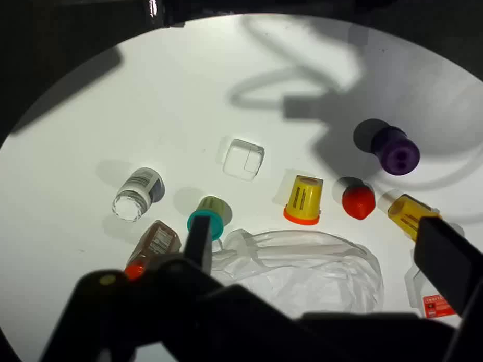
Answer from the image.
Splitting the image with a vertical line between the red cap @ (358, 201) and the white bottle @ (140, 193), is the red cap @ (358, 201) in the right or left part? right
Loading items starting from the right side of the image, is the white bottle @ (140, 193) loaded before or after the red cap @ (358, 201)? after
